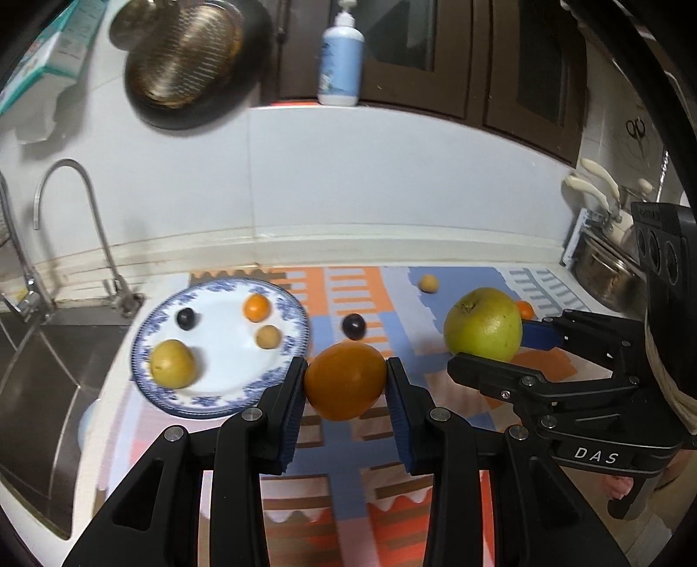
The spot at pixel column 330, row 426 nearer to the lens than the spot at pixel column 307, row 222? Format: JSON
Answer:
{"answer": true}
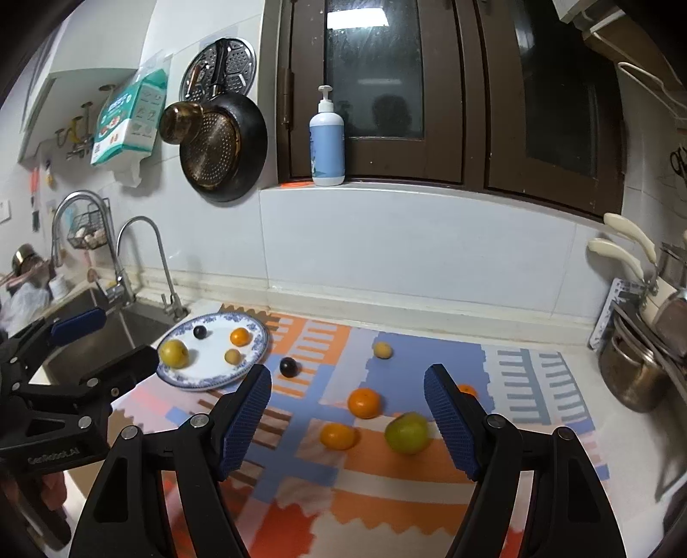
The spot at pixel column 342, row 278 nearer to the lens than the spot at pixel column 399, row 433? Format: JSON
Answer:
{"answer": false}
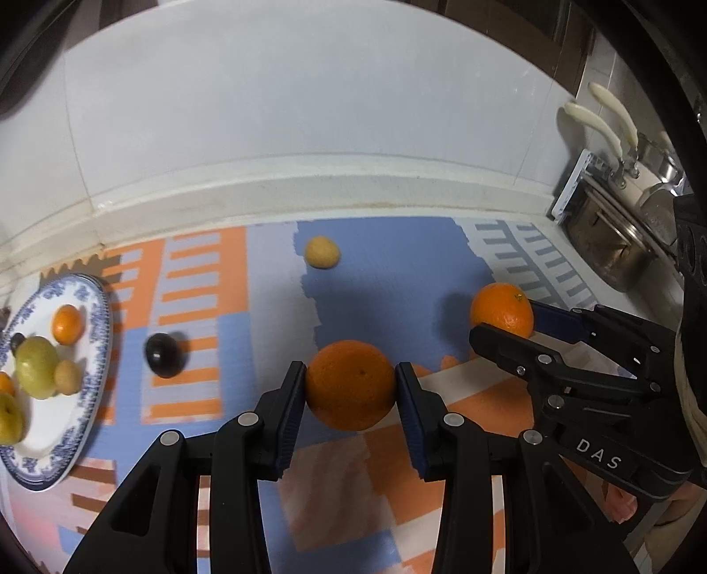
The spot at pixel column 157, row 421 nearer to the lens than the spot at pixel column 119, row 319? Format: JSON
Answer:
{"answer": true}
